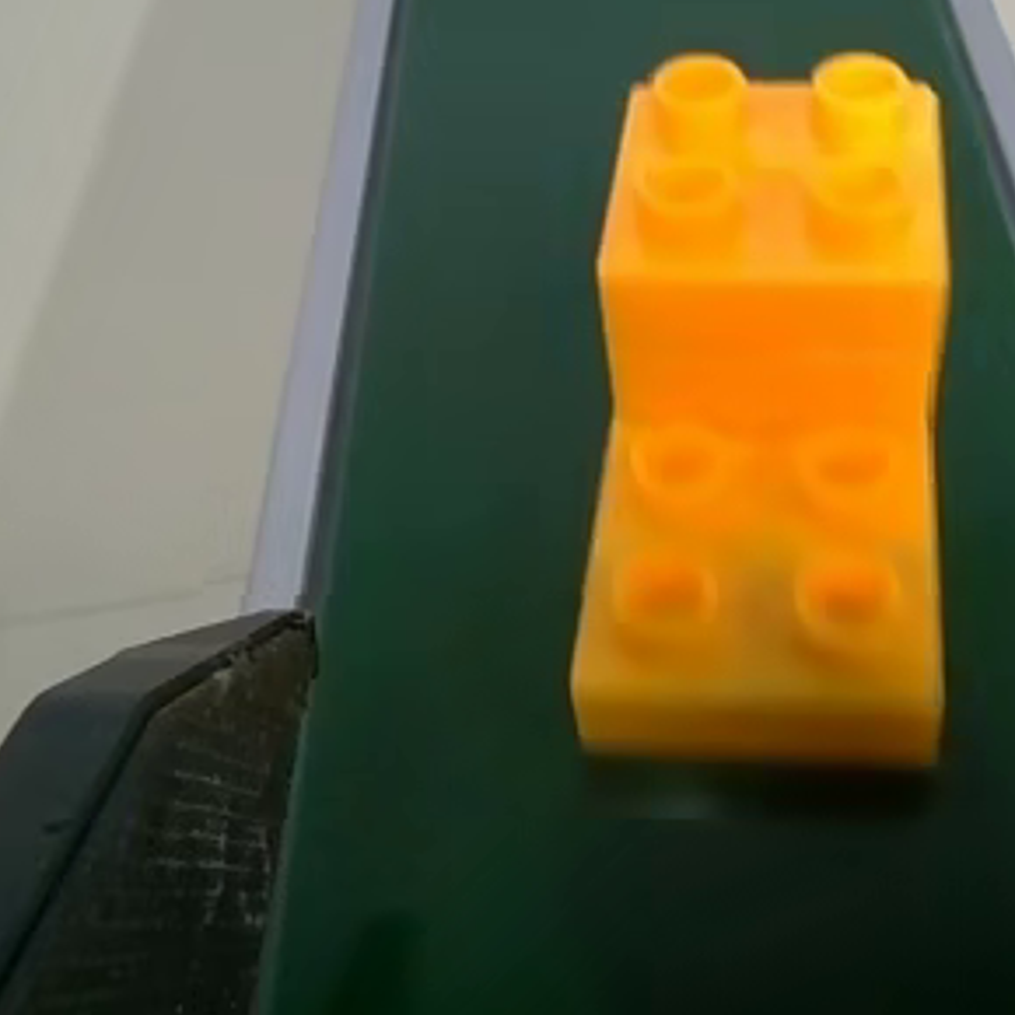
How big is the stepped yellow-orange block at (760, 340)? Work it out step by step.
Real size ≈ 6.1 cm
Edges: (757, 760), (763, 81)
Apparent size = √((763 − 757)² + (760 − 81)²) = 679 px
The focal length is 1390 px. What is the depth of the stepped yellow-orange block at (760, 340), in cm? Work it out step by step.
Distance from the camera = focal length × real size / apparent size = 1390 × 6.1 / 679 = 12.5 cm
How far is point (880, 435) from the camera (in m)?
0.115
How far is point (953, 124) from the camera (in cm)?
17.3
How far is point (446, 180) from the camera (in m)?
0.173
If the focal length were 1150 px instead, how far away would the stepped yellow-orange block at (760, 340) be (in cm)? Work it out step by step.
Distance from the camera = focal length × real size / apparent size = 1150 × 6.1 / 679 = 10.3 cm
